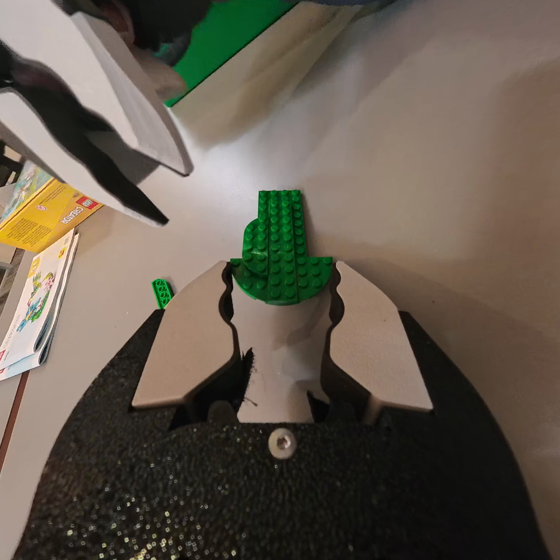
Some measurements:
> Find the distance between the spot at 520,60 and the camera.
13.7 cm
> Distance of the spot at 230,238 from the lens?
20.4 cm
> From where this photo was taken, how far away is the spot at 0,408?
29.8 cm
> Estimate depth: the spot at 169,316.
8.7 cm
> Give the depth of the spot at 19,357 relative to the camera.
29.8 cm
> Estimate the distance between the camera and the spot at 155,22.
11.1 cm
